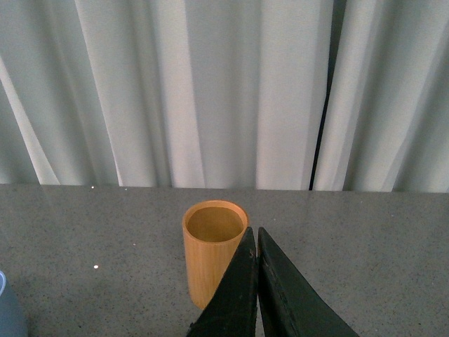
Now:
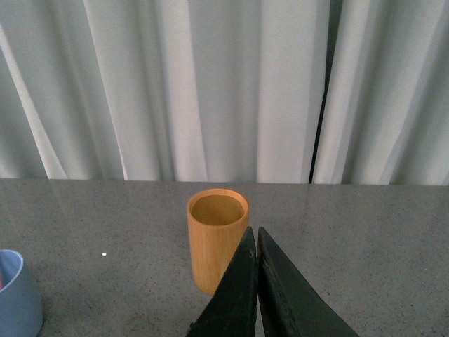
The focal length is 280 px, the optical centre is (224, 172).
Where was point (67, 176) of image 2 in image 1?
[60, 182]
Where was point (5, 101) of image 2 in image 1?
out of view
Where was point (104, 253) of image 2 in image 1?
[96, 266]
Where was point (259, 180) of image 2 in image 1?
[258, 187]
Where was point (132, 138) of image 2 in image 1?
[127, 143]
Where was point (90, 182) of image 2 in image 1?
[83, 188]
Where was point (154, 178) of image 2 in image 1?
[150, 184]
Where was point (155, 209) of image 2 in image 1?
[150, 217]
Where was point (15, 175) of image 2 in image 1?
[5, 181]
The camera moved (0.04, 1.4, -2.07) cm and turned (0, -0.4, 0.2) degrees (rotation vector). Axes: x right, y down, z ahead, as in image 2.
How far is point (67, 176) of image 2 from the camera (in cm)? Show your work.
Same point in image 1: (60, 182)
Lens distortion: small
With the camera's turn undone = (60, 182) rotated by (0, 0.4, -0.2) degrees = (63, 183)
Disparity in y = 183 - 176 = 7 px, too small to triangulate
Depth by eye ≈ 67.8 cm
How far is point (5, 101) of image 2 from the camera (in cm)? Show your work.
Same point in image 1: out of view, so can't triangulate
Depth by eye ≈ 59.9 cm
